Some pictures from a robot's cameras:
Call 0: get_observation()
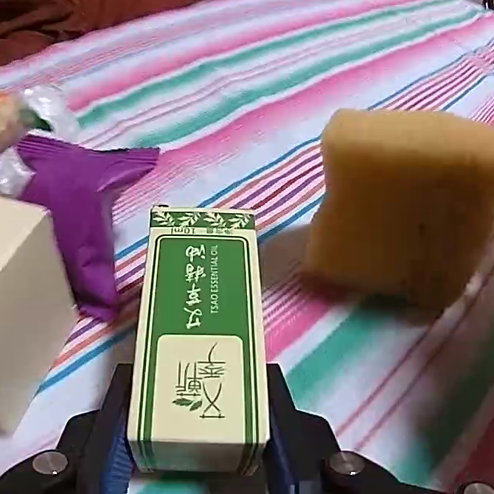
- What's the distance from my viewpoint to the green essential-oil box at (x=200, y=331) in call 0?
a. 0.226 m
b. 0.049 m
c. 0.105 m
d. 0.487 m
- c
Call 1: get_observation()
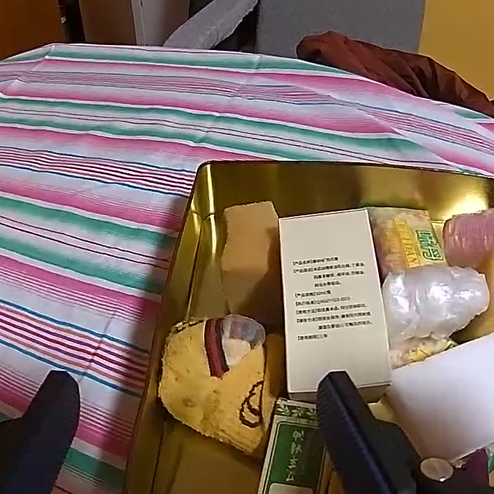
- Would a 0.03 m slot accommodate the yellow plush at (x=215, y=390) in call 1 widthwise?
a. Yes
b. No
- b
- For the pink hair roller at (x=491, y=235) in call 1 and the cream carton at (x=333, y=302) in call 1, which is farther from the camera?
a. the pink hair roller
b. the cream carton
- a
